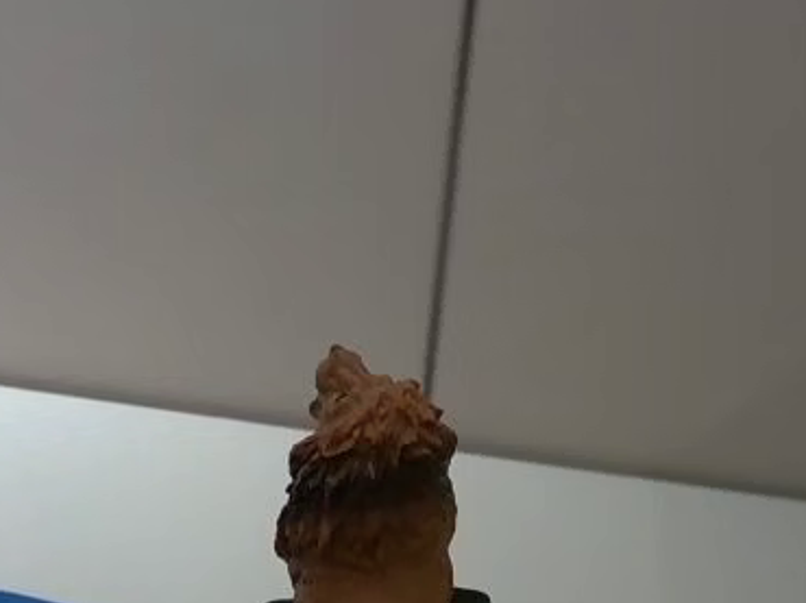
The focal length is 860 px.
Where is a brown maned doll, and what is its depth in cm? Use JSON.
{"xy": [364, 508], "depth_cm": 15.5}
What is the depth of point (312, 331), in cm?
50.4
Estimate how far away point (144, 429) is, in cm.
50.6
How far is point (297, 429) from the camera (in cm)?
51.6
